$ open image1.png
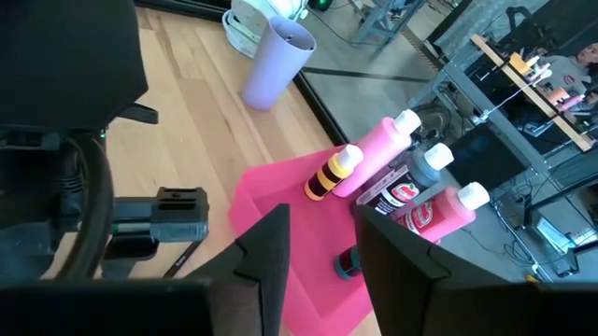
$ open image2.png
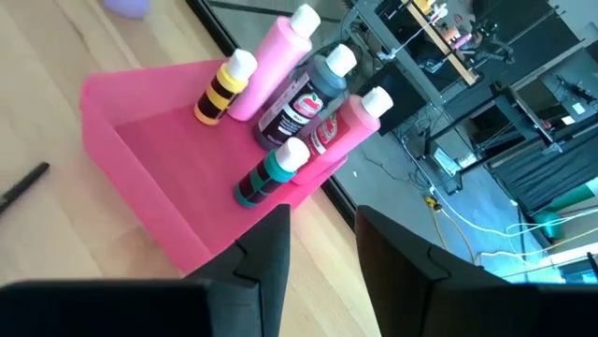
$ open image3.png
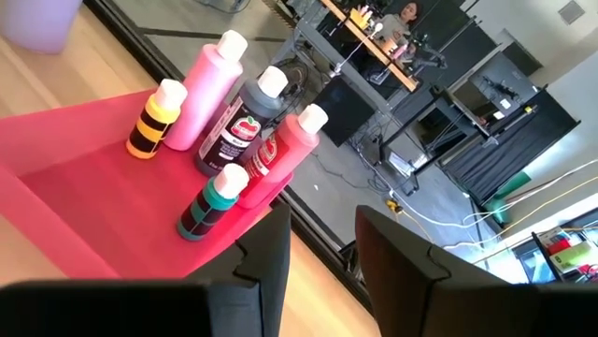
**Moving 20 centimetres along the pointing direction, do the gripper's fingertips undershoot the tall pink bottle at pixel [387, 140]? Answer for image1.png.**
Yes.

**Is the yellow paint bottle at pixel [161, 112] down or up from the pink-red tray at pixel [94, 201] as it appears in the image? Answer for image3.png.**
Up.

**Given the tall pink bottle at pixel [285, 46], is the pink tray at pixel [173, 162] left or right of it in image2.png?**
Left.

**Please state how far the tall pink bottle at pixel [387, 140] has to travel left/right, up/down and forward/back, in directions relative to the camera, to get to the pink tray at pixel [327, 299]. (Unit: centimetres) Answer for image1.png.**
8.0 centimetres to the left, 19.1 centimetres down and 3.3 centimetres back.

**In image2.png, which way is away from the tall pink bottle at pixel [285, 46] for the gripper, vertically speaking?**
Down.

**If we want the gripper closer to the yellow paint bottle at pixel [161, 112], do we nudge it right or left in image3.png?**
Left.

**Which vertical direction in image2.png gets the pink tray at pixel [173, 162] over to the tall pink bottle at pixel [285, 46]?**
Up.

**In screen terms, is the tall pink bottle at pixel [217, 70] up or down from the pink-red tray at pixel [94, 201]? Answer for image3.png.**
Up.

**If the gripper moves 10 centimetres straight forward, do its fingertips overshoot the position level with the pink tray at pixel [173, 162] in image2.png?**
No.

